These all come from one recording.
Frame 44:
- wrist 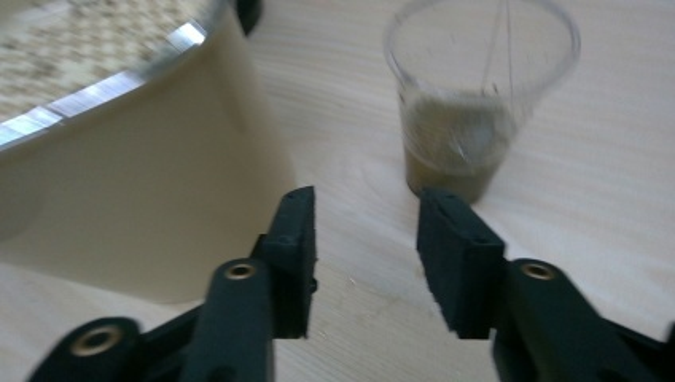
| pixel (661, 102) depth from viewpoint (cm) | 22.2 |
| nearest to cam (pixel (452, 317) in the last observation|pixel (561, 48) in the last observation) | pixel (452, 317) in the last observation |
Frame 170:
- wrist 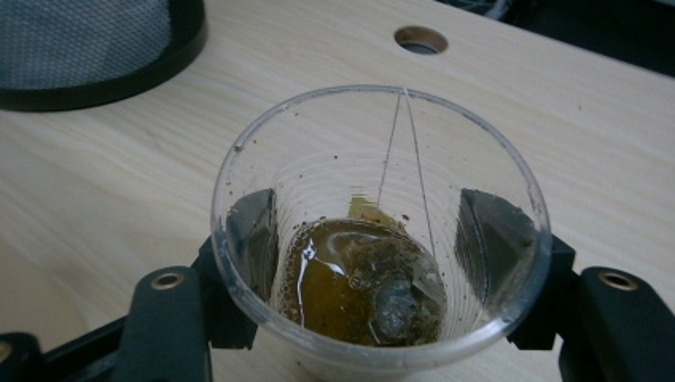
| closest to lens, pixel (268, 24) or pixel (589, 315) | pixel (589, 315) |
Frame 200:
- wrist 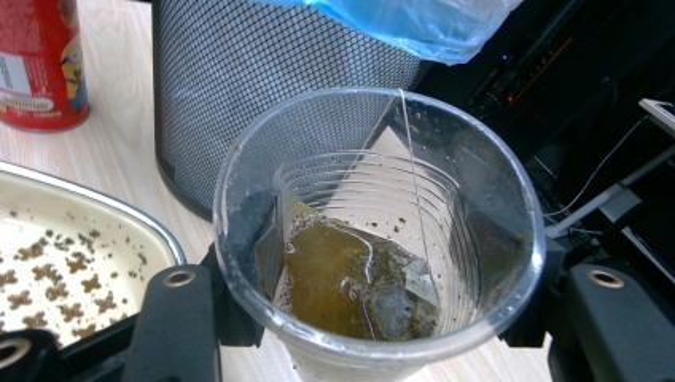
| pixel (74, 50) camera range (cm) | 27.2 |
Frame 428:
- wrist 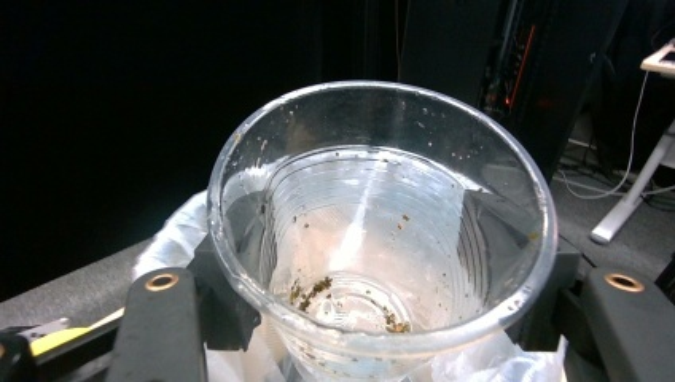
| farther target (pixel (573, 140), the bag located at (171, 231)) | pixel (573, 140) |
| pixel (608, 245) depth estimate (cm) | 139.6 |
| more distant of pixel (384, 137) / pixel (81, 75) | pixel (81, 75) |
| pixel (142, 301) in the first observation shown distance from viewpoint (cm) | 19.6 |
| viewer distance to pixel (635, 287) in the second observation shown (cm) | 6.3 |
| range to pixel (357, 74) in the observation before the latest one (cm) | 19.8 |
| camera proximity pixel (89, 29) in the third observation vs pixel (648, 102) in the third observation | pixel (89, 29) in the third observation |
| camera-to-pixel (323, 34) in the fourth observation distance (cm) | 110.3 |
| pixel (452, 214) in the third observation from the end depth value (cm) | 11.3 |
